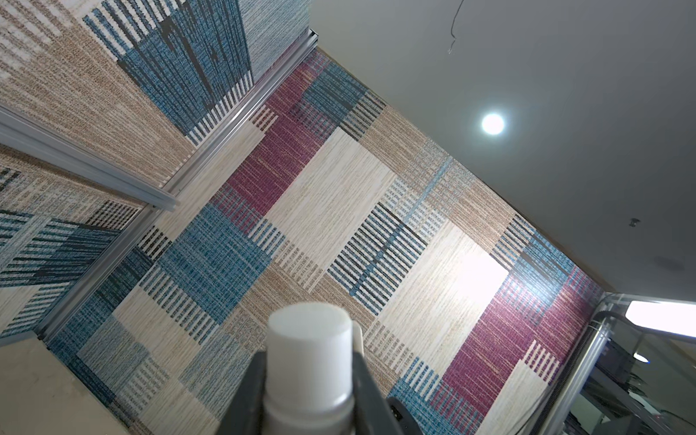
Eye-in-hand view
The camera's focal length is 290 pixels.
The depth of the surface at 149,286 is sixty-five centimetres.
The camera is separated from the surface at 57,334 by sixty centimetres.
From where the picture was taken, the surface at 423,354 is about seventy-five centimetres away.
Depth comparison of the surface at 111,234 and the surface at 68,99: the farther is the surface at 111,234.
